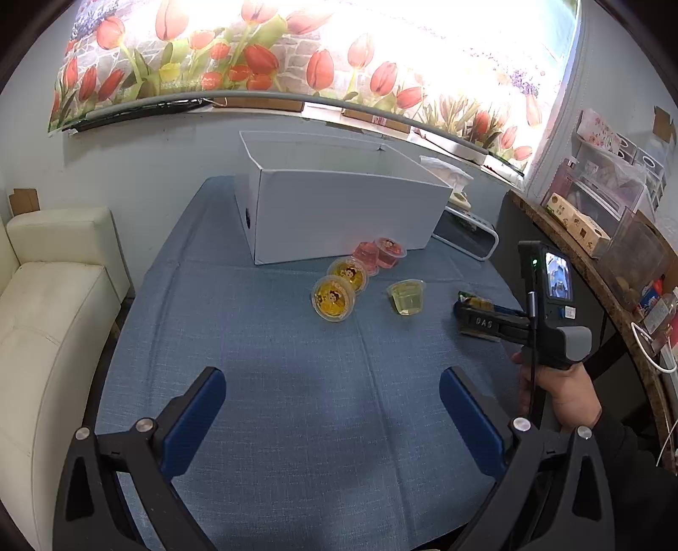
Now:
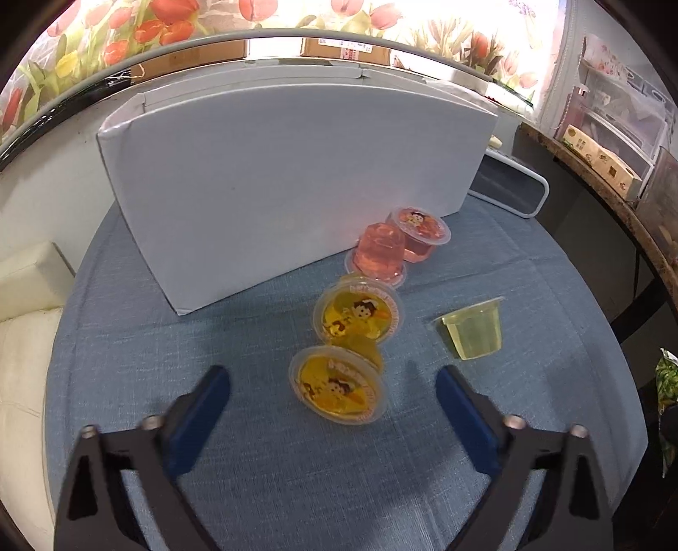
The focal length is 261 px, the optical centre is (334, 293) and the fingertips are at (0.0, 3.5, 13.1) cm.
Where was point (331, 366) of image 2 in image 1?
[332, 284]
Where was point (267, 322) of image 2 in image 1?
[302, 276]
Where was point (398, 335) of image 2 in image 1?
[365, 292]
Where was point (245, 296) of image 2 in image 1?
[293, 264]
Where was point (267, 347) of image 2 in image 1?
[301, 286]
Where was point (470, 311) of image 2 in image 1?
[406, 284]
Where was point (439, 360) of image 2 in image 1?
[386, 311]
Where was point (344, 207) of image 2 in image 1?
[350, 231]
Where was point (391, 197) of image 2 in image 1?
[376, 230]
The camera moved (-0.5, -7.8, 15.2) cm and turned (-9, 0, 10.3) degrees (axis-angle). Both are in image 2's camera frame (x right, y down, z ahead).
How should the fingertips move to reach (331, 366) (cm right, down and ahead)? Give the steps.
Match in image 1: (332, 284)
Lens distortion: small
With the camera's turn undone = (332, 284) rotated by (9, 0, -10.3) degrees = (327, 243)
Disparity in y = 243 - 366 = -123 px
Pixels from centre = 243 - 293 = -50 px
Depth = (focal length * move down - pixels from centre * move ahead) / disparity = (261 * (-7.8) - (-50) * 15.2) / (-123) = (-2035.8 - (-760)) / (-123) = -1275.8 / (-123) = 10.4 cm
Right of the camera = (x - centre x) * depth / focal length = (331 - 334) * 10.4 / 261 = -0.1 cm
Down from the camera = (y - centre y) * depth / focal length = (366 - 293) * 10.4 / 261 = 2.9 cm
From the fingertips = (right, down, depth) - fingertips = (-0.1, 2.9, 10.4) - (0.0, 3.5, 13.1) = (-0.1, -0.6, -2.7) cm
Would the fingertips close on that exact spot? maybe
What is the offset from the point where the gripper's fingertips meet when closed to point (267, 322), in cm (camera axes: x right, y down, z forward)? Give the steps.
Match in image 1: (302, 276)
Lens distortion: small
With the camera's turn undone = (302, 276) rotated by (9, 0, -10.3) degrees = (295, 240)
Disparity in y = 240 - 322 = -82 px
Pixels from centre = 240 - 293 = -53 px
Depth = (focal length * move down - pixels from centre * move ahead) / disparity = (261 * (-7.8) - (-53) * 15.2) / (-82) = (-2035.8 - (-805.6)) / (-82) = -1230.2 / (-82) = 15.0 cm
Right of the camera: about -4.0 cm
Down from the camera: about 1.7 cm
From the fingertips = (right, down, depth) - fingertips = (-4.0, 1.7, 15.0) - (0.0, 3.5, 13.1) = (-4.0, -1.8, 1.9) cm
Would the fingertips close on that exact spot? no
